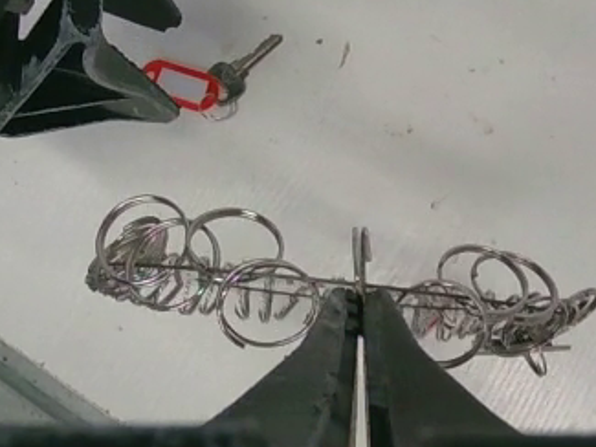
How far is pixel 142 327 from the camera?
39.3 cm

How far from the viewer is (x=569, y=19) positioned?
374mm

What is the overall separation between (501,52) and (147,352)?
0.25m

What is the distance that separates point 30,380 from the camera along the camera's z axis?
0.40m

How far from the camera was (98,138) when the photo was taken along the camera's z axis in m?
0.41

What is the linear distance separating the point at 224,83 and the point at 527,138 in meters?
0.17

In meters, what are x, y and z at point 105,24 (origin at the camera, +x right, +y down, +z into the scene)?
(-0.111, -0.116, 0.425)

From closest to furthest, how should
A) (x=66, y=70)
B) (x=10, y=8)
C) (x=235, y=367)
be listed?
(x=10, y=8)
(x=66, y=70)
(x=235, y=367)

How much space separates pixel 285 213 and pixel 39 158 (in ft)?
0.48

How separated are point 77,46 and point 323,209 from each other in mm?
175

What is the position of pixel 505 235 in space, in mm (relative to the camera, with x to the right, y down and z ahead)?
(108, 6, 363)

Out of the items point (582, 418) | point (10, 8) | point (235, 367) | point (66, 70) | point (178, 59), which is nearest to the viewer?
point (10, 8)

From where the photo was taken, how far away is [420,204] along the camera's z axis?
374 millimetres

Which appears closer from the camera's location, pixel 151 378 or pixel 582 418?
pixel 582 418

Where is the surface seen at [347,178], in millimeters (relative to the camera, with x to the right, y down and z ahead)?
(27, -24, 384)

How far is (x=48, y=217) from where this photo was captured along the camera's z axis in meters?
0.41

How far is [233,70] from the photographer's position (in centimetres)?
40.5

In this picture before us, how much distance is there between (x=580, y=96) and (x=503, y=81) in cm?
4.2

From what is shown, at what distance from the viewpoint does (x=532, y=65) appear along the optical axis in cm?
37.4

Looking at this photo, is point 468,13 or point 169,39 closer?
point 468,13

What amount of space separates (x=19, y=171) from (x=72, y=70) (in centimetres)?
17.1

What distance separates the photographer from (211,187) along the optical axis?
1.305 feet

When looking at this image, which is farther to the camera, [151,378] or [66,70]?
[151,378]
